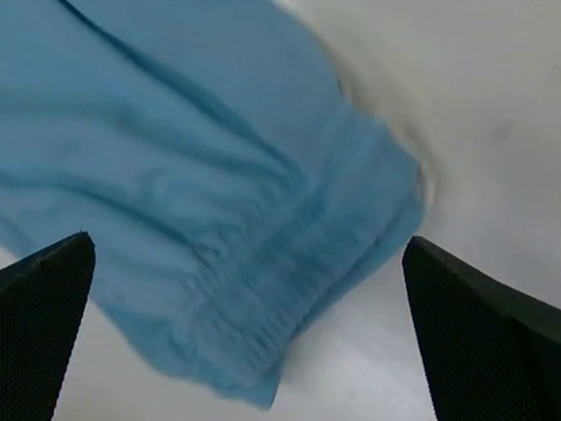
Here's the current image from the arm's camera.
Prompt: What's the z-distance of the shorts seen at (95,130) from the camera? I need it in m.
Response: 0.282 metres

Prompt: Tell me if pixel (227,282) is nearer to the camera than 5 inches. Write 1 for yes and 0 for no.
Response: 0

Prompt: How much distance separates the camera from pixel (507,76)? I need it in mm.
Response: 265 millimetres

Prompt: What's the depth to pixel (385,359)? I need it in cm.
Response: 30.6 centimetres

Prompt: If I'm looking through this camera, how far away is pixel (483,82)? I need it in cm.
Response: 26.7 centimetres

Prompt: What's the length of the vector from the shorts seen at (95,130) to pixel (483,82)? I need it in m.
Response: 0.207 metres

